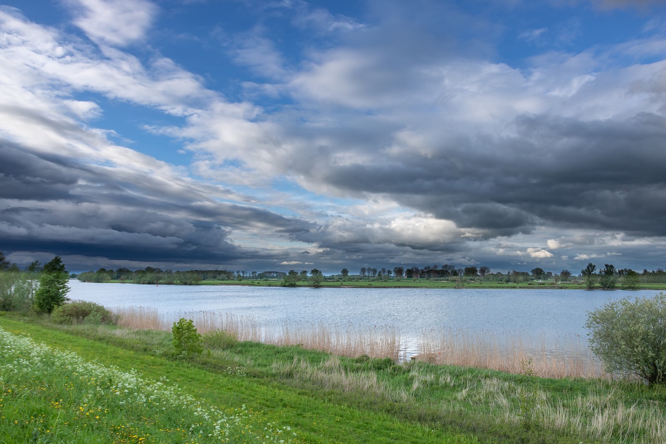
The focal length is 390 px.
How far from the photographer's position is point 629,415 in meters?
12.3

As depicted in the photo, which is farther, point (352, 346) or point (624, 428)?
point (352, 346)

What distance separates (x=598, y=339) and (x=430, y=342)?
1300 centimetres

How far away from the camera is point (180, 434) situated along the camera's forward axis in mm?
6977

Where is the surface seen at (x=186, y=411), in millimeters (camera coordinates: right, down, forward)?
(-3137, 4042, 8391)

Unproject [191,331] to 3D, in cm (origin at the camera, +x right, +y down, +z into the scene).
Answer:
(-710, 552, 1977)

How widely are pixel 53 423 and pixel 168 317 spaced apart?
40.4m

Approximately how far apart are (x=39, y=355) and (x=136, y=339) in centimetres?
1550

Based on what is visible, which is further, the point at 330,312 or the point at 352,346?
the point at 330,312

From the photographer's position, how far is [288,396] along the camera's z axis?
13.3 m

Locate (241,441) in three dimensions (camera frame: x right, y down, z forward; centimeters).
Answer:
(-166, 398, 712)

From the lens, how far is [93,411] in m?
6.41

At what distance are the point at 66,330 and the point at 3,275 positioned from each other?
2403 centimetres

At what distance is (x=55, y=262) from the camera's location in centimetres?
4059

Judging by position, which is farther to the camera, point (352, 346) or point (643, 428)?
point (352, 346)

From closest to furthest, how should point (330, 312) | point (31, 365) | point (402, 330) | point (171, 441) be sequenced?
point (171, 441) < point (31, 365) < point (402, 330) < point (330, 312)

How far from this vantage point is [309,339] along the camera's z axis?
28031 millimetres

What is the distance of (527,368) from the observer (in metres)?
19.6

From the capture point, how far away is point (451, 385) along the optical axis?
1697 cm

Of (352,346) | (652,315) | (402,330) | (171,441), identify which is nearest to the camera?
(171,441)

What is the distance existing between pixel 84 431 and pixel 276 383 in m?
10.8

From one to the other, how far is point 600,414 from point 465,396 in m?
4.52

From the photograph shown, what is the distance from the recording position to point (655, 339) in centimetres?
1530
